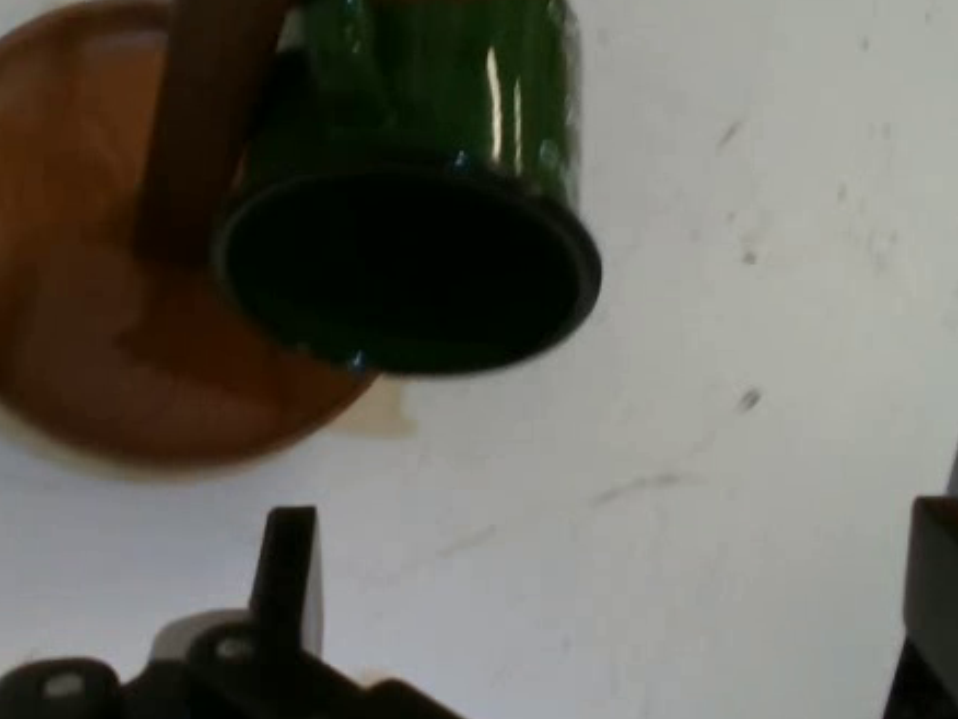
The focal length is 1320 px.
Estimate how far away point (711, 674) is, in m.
0.38
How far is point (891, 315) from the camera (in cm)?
44.5
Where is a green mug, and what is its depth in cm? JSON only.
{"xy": [401, 232], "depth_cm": 33.5}
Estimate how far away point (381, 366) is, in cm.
33.6
